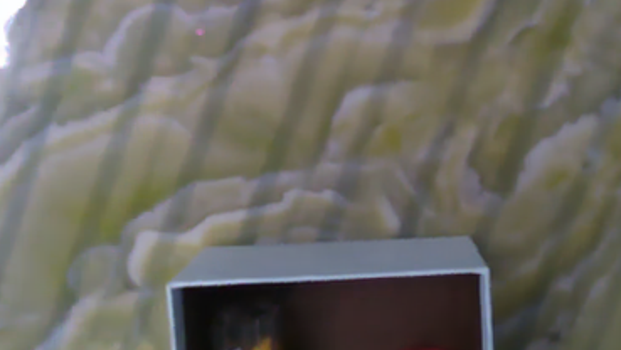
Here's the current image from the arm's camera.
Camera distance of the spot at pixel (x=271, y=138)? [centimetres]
40.7 centimetres

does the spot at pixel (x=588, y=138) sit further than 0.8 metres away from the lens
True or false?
False

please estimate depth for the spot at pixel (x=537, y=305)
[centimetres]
40.6 centimetres

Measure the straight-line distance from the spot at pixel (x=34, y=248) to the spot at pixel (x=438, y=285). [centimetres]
21.7 centimetres

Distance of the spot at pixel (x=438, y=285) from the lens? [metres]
0.408 metres

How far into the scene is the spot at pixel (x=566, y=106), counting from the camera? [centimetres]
39.1 centimetres

